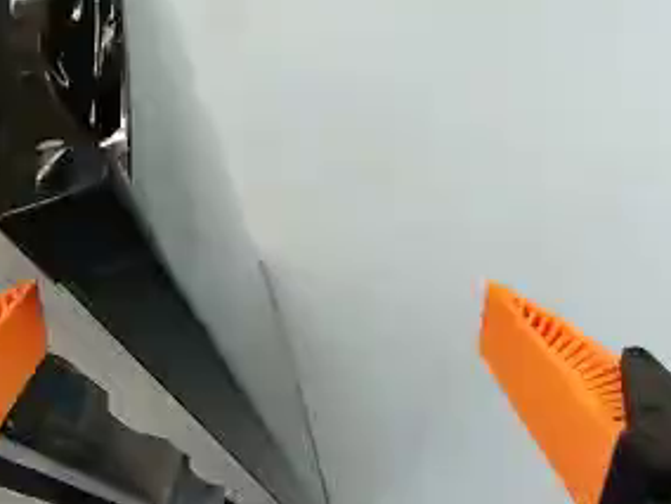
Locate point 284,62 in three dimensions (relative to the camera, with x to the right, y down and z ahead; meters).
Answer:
(-0.120, -0.452, 1.297)

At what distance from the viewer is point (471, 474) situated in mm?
854

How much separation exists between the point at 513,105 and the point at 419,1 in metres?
0.404

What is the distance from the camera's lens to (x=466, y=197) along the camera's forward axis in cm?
107.9

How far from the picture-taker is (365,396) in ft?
2.981

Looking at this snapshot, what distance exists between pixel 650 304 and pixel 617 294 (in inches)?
1.84

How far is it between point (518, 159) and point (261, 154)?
1.659 feet

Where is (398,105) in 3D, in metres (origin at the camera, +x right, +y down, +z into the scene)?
(0.134, -0.317, 1.207)

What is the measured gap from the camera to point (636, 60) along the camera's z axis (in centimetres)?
122.9

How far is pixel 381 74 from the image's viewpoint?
4.125 feet

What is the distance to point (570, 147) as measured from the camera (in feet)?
3.688

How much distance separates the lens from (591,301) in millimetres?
972

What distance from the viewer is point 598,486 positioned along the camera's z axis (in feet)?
0.444

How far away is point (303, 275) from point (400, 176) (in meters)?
0.280

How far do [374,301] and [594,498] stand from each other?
849 mm

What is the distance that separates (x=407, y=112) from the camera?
119.5cm

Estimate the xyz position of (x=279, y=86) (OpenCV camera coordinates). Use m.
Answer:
(-0.127, -0.381, 1.256)

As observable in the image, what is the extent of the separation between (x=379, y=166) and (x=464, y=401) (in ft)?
1.498
